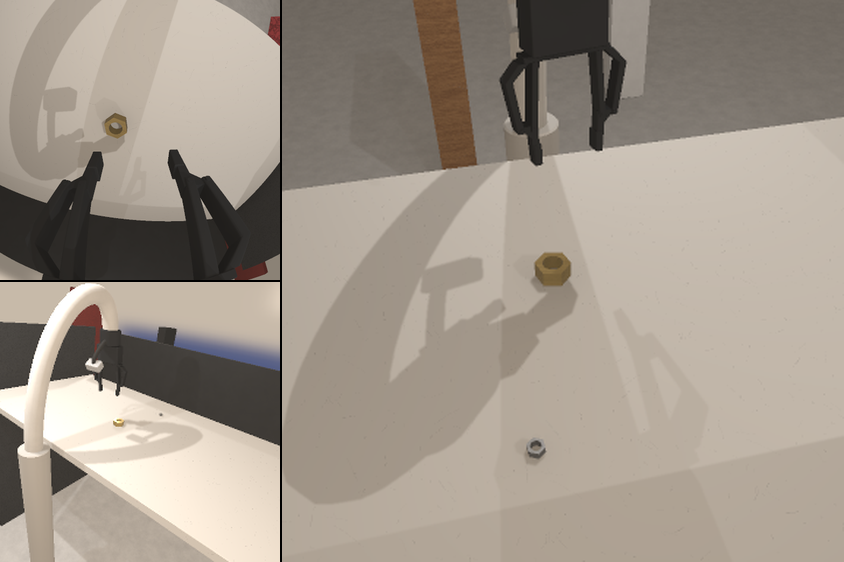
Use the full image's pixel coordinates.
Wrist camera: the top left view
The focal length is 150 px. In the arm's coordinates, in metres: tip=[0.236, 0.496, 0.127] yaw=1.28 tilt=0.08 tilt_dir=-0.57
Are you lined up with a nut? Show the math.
Nut: pixel (115, 131)
Going straight down, the gripper lands at: (135, 105)
Error right in the image ≈ -0.039 m
Error up in the image ≈ -0.047 m
Image right, in the arm's axes = (cos(yaw), sin(yaw)) = (cos(1.28), sin(1.28)) = (0.287, 0.958)
Image up, in the arm's axes = (-sin(yaw), cos(yaw)) = (-0.958, 0.287)
Move = error right × image right + error up × image up = -0.039 × (0.287, 0.958) + (-0.047) × (-0.958, 0.287) = (0.034, -0.051) m
Target = tip + move = (0.236, 0.496) + (0.034, -0.051) = (0.270, 0.445) m
Length of the move = √(0.034² + (-0.051)²) = 0.061 m
Lined up (within 0.02 m)? 0.061 ≥ 0.02, so no
